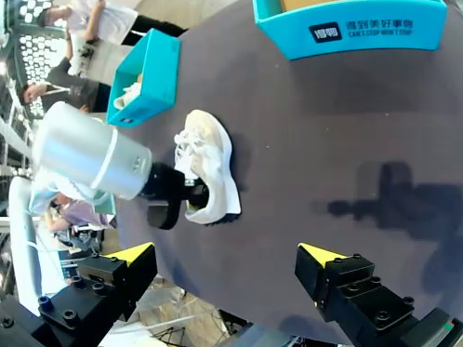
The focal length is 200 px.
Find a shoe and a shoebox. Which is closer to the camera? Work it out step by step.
Shoe: at (205, 146), depth ≈ 41.9 cm
Shoebox: at (151, 63), depth ≈ 54.0 cm
Compare the depths: 41.9 < 54.0
Answer: shoe
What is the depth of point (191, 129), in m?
0.439
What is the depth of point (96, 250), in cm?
422.5
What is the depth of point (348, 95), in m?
0.297
